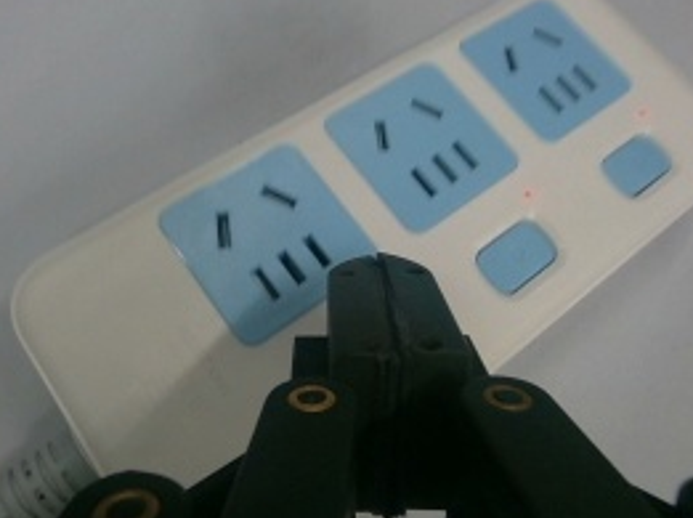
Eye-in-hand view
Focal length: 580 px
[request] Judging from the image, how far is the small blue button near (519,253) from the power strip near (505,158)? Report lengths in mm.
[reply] 24 mm
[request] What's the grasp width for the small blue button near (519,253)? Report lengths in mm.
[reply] 11 mm
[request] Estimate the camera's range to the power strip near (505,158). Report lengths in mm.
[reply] 133 mm
